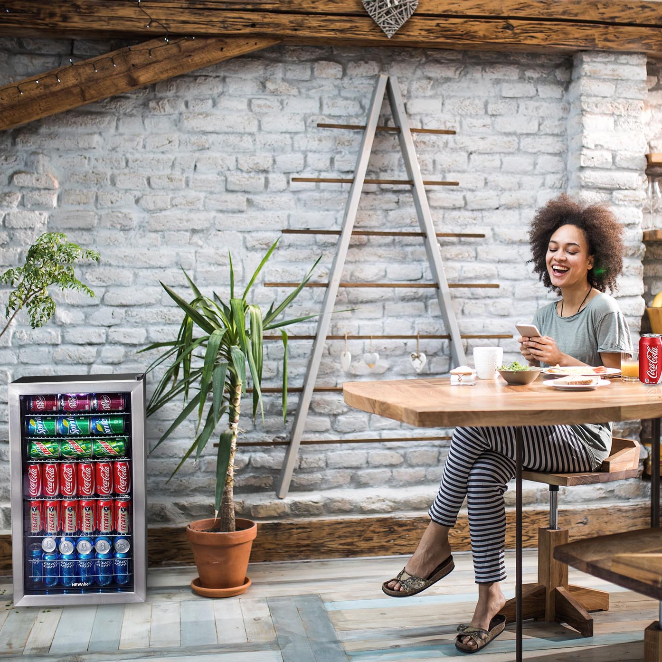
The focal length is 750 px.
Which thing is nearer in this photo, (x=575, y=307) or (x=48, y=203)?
(x=575, y=307)

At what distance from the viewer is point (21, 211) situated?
344 centimetres

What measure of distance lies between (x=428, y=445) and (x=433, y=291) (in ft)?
2.53

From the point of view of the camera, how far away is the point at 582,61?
12.3 feet

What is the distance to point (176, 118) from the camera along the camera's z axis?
11.7 feet

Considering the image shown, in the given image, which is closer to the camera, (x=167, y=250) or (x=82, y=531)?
(x=82, y=531)

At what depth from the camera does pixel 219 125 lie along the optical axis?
359cm

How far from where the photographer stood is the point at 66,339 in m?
3.49

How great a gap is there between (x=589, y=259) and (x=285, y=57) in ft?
5.80

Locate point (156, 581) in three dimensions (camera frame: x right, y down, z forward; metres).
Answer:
(-0.76, 1.08, 3.25)

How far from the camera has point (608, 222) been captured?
289 cm

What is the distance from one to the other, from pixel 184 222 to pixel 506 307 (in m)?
1.66

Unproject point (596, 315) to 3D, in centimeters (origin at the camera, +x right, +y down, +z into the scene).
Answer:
(95, -6, 270)

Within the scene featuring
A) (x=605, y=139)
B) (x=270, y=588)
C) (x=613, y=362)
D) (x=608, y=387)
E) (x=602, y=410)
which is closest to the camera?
(x=602, y=410)

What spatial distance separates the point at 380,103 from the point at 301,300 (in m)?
0.99

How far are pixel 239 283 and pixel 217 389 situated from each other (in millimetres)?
874

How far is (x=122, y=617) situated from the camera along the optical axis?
286 cm

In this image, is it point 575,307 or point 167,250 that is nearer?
point 575,307

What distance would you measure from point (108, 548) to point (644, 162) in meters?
3.11

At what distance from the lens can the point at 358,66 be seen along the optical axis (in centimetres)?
369

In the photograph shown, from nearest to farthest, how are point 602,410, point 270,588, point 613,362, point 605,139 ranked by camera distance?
point 602,410
point 613,362
point 270,588
point 605,139

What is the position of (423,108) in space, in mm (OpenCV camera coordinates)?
(460, -1100, 3740)

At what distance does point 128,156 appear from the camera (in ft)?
11.6
